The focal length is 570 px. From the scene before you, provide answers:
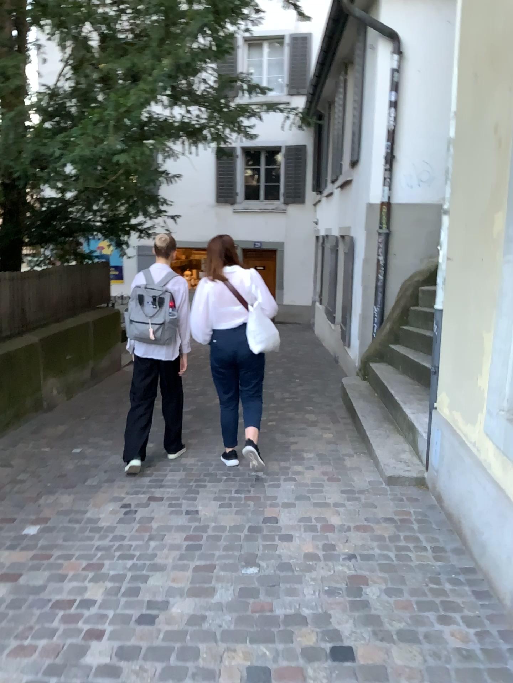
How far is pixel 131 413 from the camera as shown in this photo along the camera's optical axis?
13.5 ft

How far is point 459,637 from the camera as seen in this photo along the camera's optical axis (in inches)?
85.4

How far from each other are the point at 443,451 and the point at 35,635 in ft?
7.28

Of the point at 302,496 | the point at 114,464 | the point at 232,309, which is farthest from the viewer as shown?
the point at 114,464

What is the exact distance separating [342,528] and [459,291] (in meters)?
1.43

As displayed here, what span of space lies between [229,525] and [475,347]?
65.2 inches

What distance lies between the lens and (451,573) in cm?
261

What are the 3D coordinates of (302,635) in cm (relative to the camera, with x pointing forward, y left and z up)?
(222, -18, -118)

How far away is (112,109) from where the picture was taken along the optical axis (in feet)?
12.5

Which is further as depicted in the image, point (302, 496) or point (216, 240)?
point (216, 240)

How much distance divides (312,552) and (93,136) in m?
2.95

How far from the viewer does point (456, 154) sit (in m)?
2.93

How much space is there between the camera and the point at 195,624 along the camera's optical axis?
2.32 metres

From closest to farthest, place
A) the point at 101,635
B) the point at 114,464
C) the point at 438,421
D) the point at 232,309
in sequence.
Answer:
the point at 101,635 < the point at 438,421 < the point at 232,309 < the point at 114,464

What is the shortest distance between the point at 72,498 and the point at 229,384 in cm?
127

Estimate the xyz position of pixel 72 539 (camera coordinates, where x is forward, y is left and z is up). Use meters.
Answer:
(3.07, 0.99, -1.11)

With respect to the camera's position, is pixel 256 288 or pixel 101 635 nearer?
pixel 101 635

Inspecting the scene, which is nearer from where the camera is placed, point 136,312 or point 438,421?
point 438,421

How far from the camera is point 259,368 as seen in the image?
405cm

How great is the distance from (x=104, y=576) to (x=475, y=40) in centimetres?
312

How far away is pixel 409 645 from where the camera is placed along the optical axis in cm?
214

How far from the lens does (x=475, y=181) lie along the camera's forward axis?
294cm

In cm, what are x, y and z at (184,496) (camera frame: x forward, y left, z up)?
(360, 45, -103)
